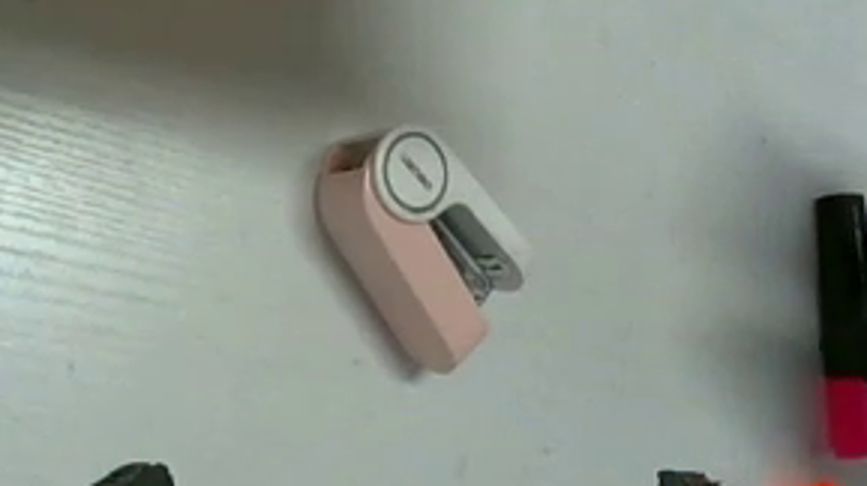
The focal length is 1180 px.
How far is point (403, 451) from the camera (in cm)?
33.8
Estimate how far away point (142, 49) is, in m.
0.288
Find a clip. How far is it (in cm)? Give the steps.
Position in the image: (424, 238)
Edges: (349, 142), (488, 327)
Span in the image = √((488 - 349)² + (327 - 142)²) = 231 px
Real span ≈ 6.3 cm
Depth = focal length · real span / span in the image = 1180 · 6.3 / 231 = 32.2 cm
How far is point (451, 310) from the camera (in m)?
0.321
